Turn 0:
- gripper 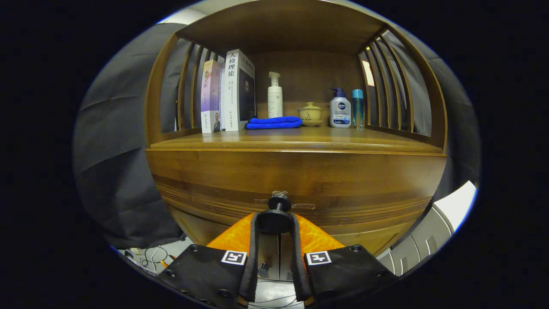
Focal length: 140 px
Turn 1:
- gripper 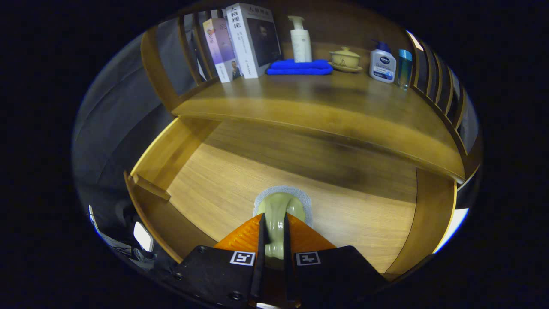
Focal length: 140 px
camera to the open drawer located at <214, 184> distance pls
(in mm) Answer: 234
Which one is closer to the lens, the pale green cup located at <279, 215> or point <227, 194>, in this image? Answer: pale green cup located at <279, 215>
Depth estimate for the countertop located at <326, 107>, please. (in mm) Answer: 143
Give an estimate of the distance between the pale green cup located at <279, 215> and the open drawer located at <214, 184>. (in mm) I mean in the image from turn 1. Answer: 158
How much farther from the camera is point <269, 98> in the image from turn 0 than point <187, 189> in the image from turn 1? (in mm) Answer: 131
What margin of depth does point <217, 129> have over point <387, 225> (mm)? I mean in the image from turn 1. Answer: 185
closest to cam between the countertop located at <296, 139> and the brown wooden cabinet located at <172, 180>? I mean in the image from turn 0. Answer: countertop
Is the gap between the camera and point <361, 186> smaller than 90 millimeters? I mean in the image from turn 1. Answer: Nope
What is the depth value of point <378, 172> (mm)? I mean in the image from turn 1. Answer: 192
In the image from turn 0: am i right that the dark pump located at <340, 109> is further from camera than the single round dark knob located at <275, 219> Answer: Yep
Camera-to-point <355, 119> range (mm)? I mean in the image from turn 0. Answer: 369
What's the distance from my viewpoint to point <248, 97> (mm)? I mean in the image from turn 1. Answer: 187
